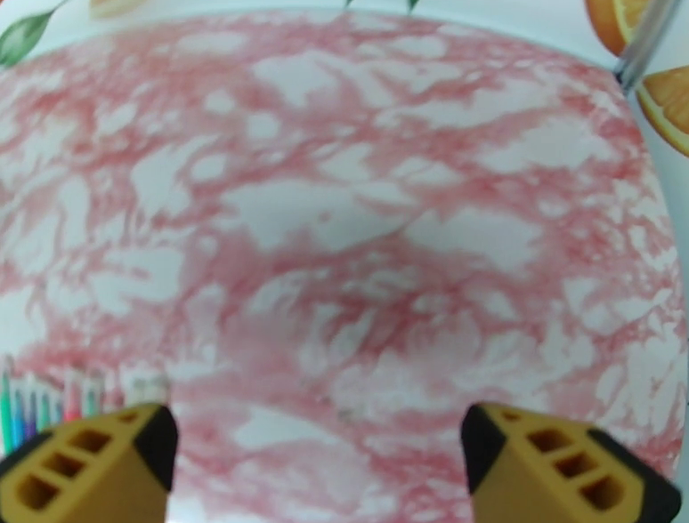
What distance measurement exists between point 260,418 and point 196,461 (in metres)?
0.056

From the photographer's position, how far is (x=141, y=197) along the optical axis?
0.866ft

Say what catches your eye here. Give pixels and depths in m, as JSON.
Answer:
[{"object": "pens", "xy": [67, 398], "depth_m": 0.206}, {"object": "table", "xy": [359, 217], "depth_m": 0.262}]

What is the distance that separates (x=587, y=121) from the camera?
1.014 feet

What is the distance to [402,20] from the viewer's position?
1.133ft

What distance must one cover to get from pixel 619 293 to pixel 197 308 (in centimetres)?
33.7

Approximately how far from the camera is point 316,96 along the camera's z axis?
0.300m

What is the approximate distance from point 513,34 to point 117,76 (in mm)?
487

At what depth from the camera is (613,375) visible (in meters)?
0.224

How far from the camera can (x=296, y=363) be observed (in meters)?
0.228

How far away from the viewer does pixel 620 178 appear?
28.7 centimetres

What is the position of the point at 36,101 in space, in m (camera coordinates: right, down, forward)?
(-0.392, -0.204, 0.310)

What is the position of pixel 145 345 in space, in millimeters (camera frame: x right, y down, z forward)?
(-137, 60, 226)

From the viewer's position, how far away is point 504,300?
0.802 feet

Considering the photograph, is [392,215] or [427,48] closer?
[392,215]

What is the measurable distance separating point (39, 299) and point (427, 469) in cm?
32.9

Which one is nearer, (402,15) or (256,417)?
(256,417)
